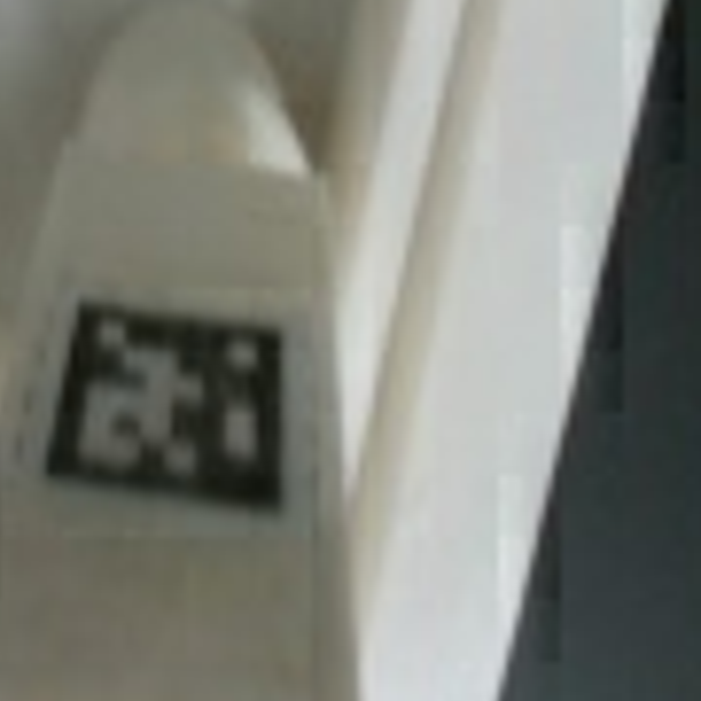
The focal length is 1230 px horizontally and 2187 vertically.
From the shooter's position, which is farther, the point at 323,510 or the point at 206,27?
the point at 206,27

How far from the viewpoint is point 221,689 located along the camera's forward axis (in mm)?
88

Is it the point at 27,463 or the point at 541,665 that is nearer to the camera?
the point at 27,463

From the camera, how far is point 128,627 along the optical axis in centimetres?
9.0

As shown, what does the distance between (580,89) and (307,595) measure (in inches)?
3.14

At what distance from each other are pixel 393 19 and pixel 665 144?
0.057 m

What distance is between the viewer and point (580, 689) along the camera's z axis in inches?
8.48

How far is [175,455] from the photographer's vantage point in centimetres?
10.5

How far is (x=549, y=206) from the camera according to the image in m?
0.165

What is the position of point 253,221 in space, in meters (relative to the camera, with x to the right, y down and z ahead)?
(-0.010, -0.008, 0.132)

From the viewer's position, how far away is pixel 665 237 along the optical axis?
7.99 inches

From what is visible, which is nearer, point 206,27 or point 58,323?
point 58,323

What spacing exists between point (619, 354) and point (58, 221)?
0.108 metres

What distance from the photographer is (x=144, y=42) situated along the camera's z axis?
16.7cm

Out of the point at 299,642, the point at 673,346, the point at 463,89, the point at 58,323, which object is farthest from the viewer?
the point at 673,346

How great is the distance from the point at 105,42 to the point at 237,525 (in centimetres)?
8.8

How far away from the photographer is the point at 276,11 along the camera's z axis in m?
0.181

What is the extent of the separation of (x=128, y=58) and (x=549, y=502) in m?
0.083

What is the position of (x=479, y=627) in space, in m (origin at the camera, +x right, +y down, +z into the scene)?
(0.017, 0.021, 0.174)

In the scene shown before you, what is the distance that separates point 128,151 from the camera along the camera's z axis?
5.41 inches

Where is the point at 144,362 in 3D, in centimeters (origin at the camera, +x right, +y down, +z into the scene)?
(-1.9, 0.1, 11.2)

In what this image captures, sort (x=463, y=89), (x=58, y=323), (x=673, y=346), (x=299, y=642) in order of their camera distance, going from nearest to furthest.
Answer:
(x=299, y=642)
(x=58, y=323)
(x=463, y=89)
(x=673, y=346)
